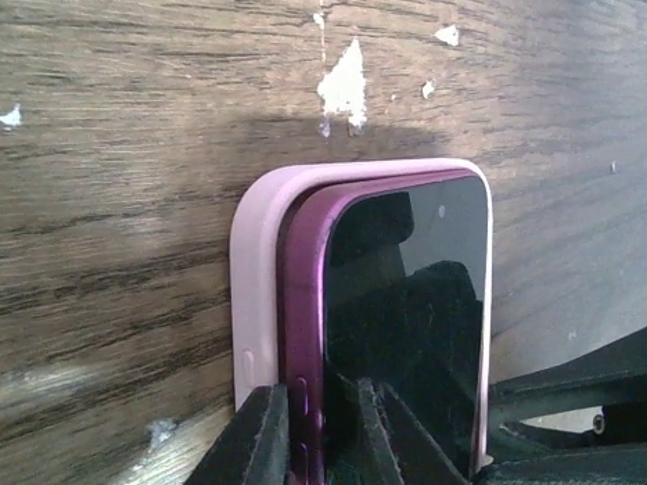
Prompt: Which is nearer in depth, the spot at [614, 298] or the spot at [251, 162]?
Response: The spot at [251, 162] is nearer the lens.

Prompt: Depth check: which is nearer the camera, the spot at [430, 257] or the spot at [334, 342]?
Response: It's the spot at [334, 342].

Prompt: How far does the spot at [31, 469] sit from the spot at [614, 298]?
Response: Approximately 26.1 centimeters.

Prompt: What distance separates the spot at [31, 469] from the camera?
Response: 8.1 centimeters, roughly.

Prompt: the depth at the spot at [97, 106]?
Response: 8.1 centimeters from the camera.

